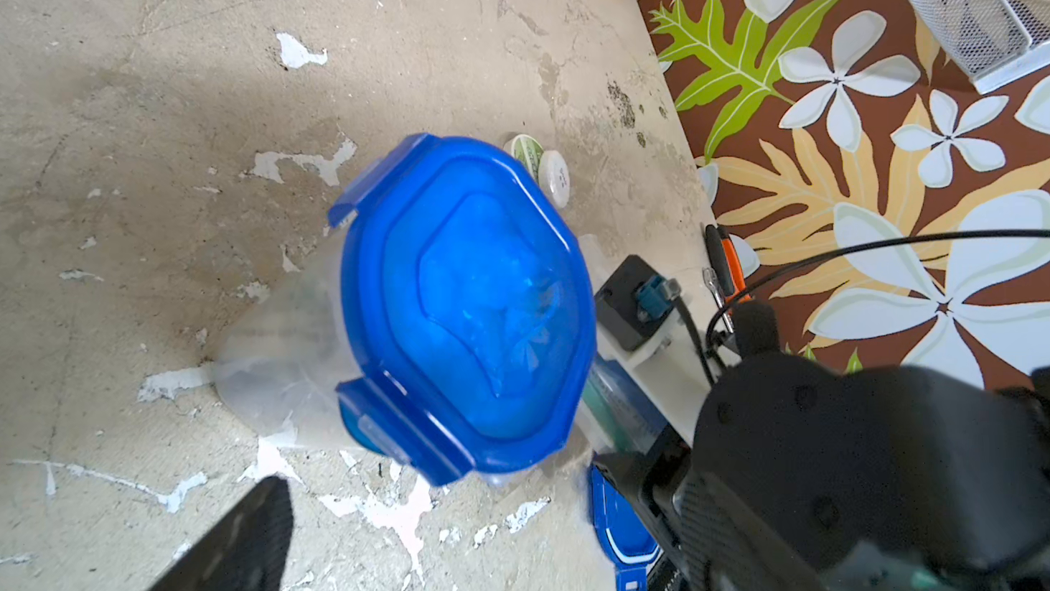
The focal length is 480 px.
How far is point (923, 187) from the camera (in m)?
0.556
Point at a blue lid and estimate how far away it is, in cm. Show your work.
Location: (466, 299)
Opposite edges: (454, 138), (471, 469)
Apparent size = sqrt((471 - 454)**2 + (469 - 138)**2) = 331 px
True size ~ 7.8 cm
Distance from the camera = focal length * true size / apparent size = 480 * 7.8 / 331 = 11.3 cm
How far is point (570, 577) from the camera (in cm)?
30.9
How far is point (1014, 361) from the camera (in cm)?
51.5
